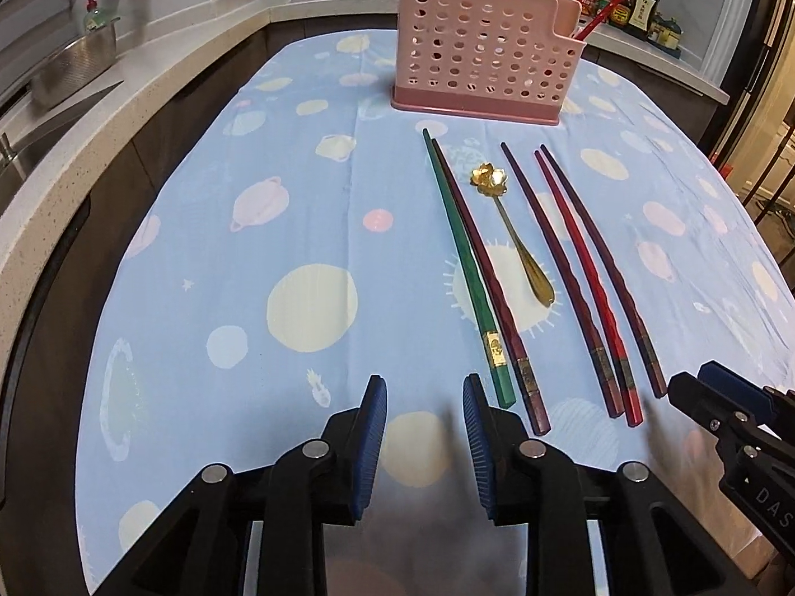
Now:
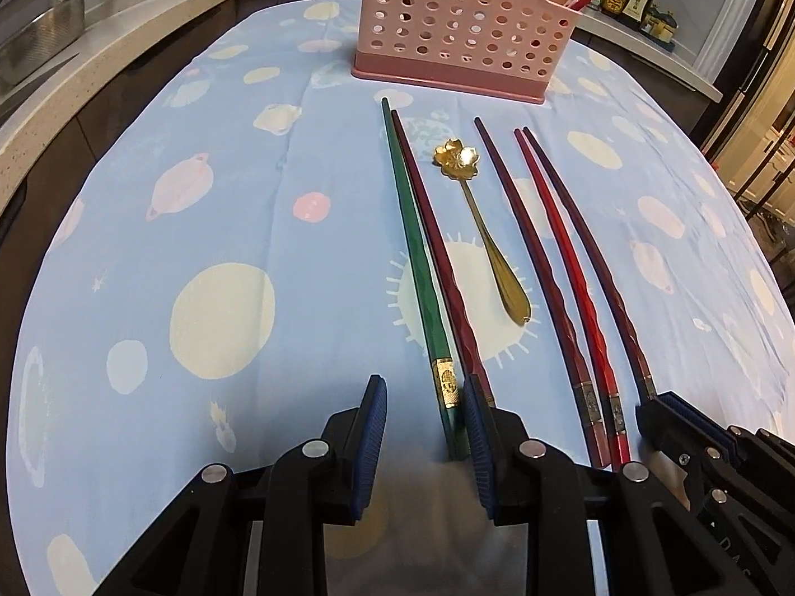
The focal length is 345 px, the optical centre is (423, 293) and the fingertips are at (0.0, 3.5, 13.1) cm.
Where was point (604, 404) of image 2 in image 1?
[616, 366]
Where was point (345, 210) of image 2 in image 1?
[405, 223]
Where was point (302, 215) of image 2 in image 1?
[370, 227]
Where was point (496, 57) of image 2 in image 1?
[516, 87]
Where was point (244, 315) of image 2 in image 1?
[333, 303]
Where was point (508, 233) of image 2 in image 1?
[534, 237]
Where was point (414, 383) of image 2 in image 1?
[469, 350]
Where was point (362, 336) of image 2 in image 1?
[427, 317]
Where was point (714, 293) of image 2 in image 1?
[714, 281]
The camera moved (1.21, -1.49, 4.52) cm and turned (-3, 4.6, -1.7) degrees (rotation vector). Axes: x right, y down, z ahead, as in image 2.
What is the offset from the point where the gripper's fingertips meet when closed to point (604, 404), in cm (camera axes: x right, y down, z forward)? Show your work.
In image 1: (616, 366)
Lens distortion: large, but it has little effect on this depth
With the camera's turn undone = (616, 366) rotated by (3, -4.6, 1.7) degrees = (578, 350)
Parallax in y = 350 − 404 = -54 px
Pixels from centre = 350 − 293 = 57 px
Depth = (focal length × move down − pixels from centre × move ahead) / parallax = (345 × (-1.49) − 57 × 4.52) / (-54) = (-514.05 − 257.64) / (-54) = -771.69 / (-54) = 14.3 cm
Right of the camera ≈ 8.7 cm
Down from the camera ≈ 5.3 cm
Offset = (right, down, depth) − fingertips = (8.7, 5.3, 14.3) − (0.0, 3.5, 13.1) = (8.7, 1.8, 1.2) cm
Would the fingertips close on that exact spot? no
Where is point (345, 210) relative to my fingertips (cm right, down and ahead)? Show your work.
In image 1: (405, 223)
Lens distortion: too large to triangulate
Depth by eye ≈ 16.7 cm
Right of the camera ≈ -3.9 cm
Down from the camera ≈ -4.2 cm
Offset = (right, down, depth) − fingertips = (-3.9, -4.2, 16.7) − (0.0, 3.5, 13.1) = (-3.9, -7.7, 3.6) cm
Would the fingertips close on that exact spot? no
